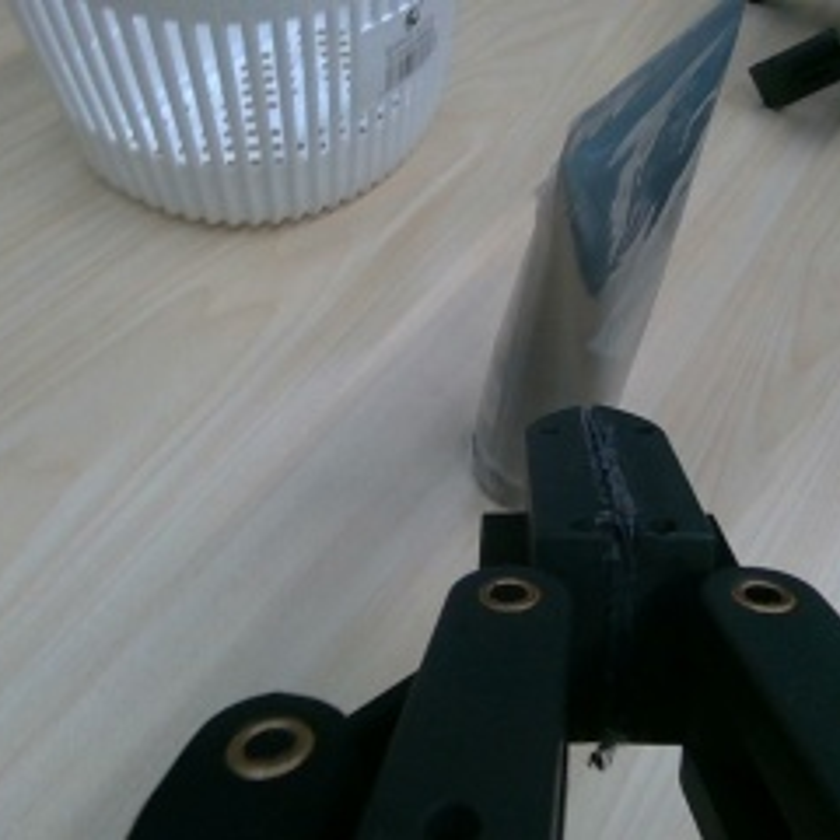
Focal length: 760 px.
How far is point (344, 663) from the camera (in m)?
0.20
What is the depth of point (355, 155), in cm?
27.0
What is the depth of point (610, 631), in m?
0.08
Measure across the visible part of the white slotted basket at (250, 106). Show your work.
True span ≈ 12.2 cm
Edges: (68, 112), (432, 112)
Span in pixels = 432 - 68 = 364 px
